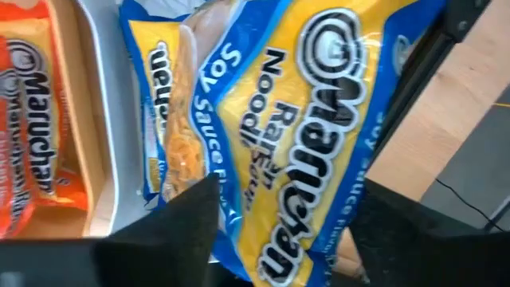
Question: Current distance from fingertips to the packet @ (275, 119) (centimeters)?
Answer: 4.2

